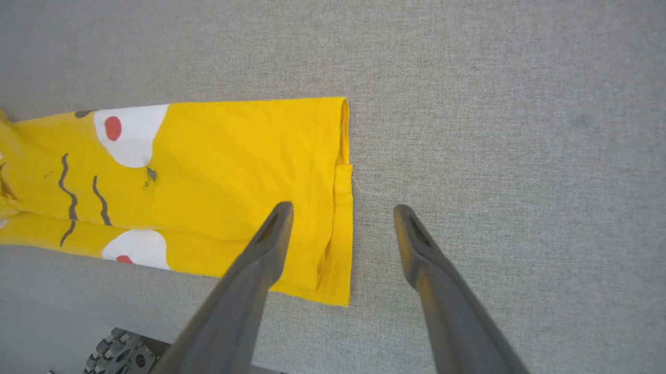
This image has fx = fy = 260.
(1) So how far away from us is point <216, 209> in this picture? Answer in centimetres. Answer in a sentence.
Solution: The depth is 18.3 cm.
(2) Point <327, 278> — depth? Answer in centimetres. Tell me briefly.
Solution: About 16.3 cm.
(3) How far would I have to move to get from point <216, 209> to point <327, 278> in a straight line? Answer in centimetres. Tell me briefly.
Solution: ~9.3 cm
(4) Find the depth of point <84, 164>. Answer in centimetres. Answer in a sentence.
Solution: It's roughly 21.8 cm from the lens.
(5) Give me the depth of point <450, 298>. Answer in centimetres. Answer in a sentence.
Solution: The depth is 6.5 cm.
(6) distance camera point <324, 209>
Answer in centimetres. Answer in a sentence.
Solution: I'd say 16.1 cm.
(7) Estimate the camera's range to point <248, 274>. Answer in centimetres. Tell me briefly.
Solution: 7.1 cm from the camera.
